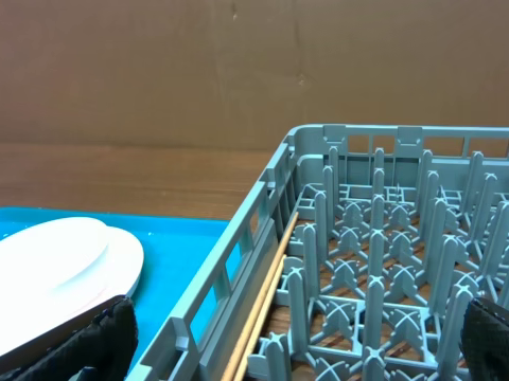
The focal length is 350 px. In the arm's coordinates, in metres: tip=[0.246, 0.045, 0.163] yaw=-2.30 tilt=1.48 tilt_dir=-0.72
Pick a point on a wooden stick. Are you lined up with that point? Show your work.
Wooden stick: pixel (269, 286)
Where the gripper would land if lowered vertically: below the image
Error right in the image ≈ -0.035 m
Error up in the image ≈ 0.163 m
Image right, in the arm's axes = (cos(yaw), sin(yaw)) = (cos(-2.30), sin(-2.30)) = (-0.666, -0.746)
Image up, in the arm's axes = (-sin(yaw), cos(yaw)) = (0.746, -0.666)
Move = error right · image right + error up · image up = -0.035 · (-0.666, -0.746) + 0.163 · (0.746, -0.666) = (0.145, -0.082) m
New position = tip + move = (0.246, 0.045) + (0.145, -0.082) = (0.391, -0.037) m
Distance to move = √(0.145² + (-0.082)²) = 0.167 m
Lined up (within 0.02 m)? 0.167 ≥ 0.02, so no
